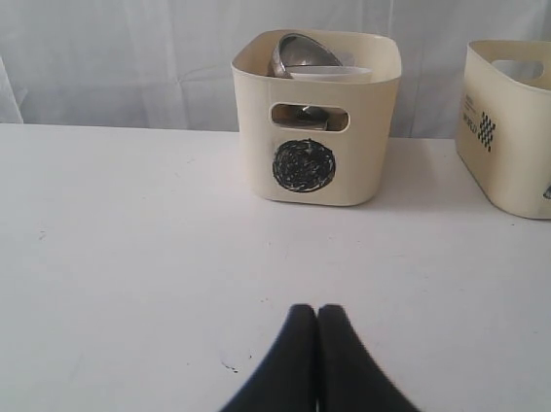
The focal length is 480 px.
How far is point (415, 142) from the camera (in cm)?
78.1
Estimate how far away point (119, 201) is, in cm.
59.4
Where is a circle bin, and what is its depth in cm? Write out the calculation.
Location: (304, 164)
Edge pixels: (237, 112), (390, 121)
Span in the image = √((390 - 237)² + (121 - 112)²) = 153 px
Real span ≈ 18.2 cm
Distance from the camera = focal length × real span / span in the image = 480 × 18.2 / 153 = 57.1 cm
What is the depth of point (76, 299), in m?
0.43
